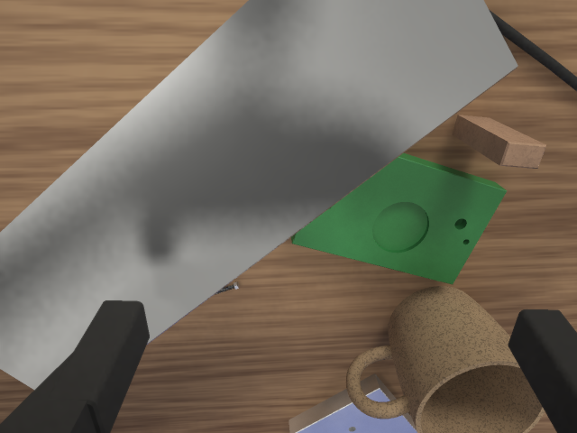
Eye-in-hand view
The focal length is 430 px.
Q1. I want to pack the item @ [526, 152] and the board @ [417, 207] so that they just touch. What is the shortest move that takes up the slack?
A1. 2.0 centimetres

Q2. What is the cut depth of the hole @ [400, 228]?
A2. 0.3 centimetres

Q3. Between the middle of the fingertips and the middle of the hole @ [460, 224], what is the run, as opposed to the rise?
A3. 12.9 centimetres

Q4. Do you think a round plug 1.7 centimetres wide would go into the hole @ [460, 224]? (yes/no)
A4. no

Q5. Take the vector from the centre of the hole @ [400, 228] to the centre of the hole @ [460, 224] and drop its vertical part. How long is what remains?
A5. 4.0 centimetres

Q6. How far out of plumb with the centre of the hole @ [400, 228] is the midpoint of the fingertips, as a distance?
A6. 9.6 centimetres

